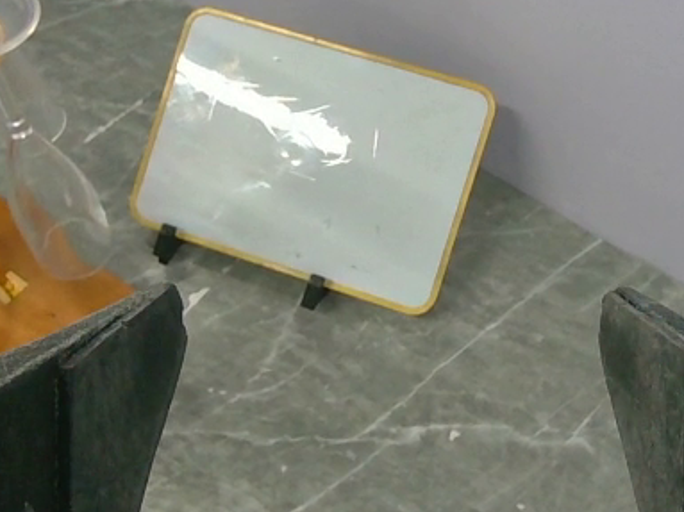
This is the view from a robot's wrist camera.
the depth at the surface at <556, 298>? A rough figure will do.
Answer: 65 cm.
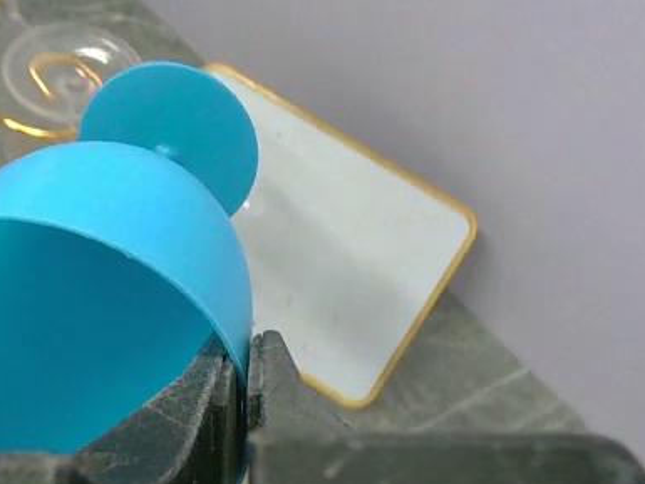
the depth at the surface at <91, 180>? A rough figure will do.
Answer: 14 cm.
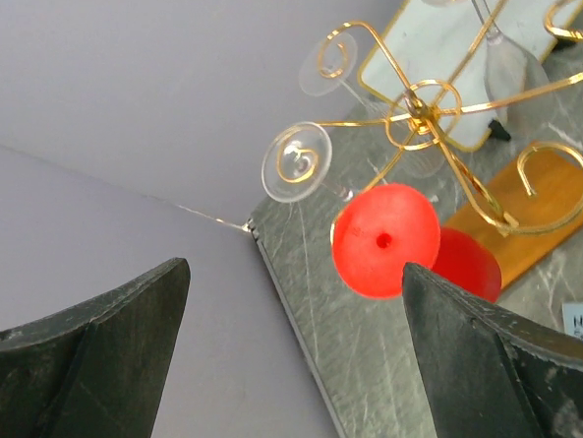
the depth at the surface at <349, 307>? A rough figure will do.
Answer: 64 cm.
